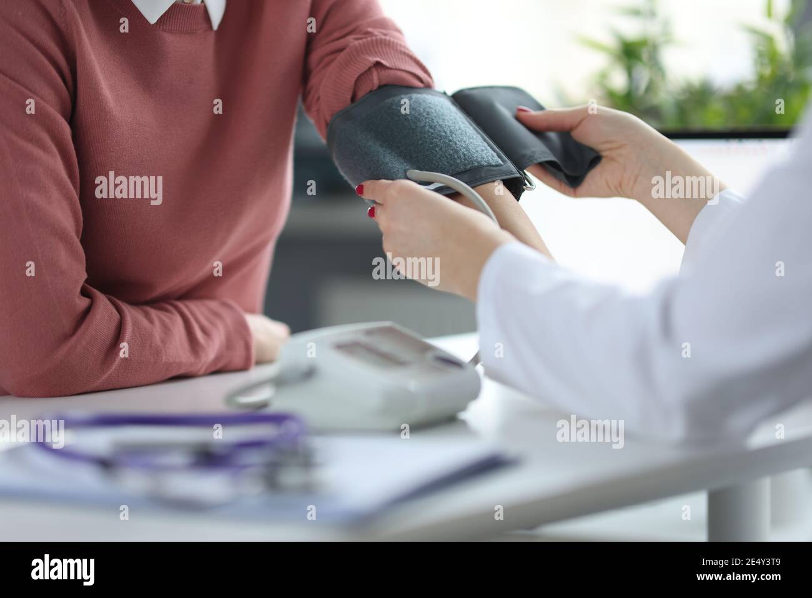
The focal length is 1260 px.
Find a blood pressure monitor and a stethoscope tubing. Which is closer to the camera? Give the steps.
Blood pressure monitor: at (363, 380), depth ≈ 86.9 cm
Stethoscope tubing: at (213, 460), depth ≈ 78.6 cm
Depths: 78.6 < 86.9
Answer: stethoscope tubing
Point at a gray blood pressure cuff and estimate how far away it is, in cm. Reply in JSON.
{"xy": [449, 139], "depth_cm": 106.3}
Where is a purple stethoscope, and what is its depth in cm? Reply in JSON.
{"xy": [197, 458], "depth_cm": 78.8}
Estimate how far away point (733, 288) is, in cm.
77.7
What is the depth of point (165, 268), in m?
1.167
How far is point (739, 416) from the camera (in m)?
0.813
